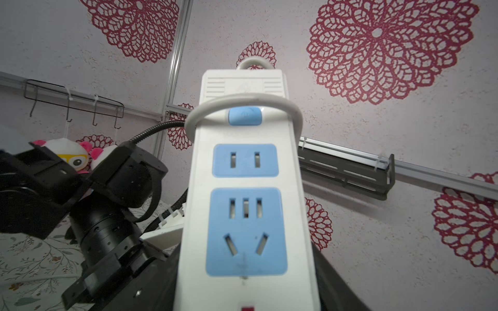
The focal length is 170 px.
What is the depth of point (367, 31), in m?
0.51
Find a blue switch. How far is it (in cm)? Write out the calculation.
Location: (244, 117)
Endpoints: (228, 116), (261, 116)
Size in pixels = 261 - 228 = 33 px
Actual size ≈ 2.1 cm
Distance from the camera = focal length * actual size / size in pixels = 170 * 2.1 / 33 = 10.8 cm
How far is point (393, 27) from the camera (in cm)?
47.8
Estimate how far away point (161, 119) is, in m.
0.87
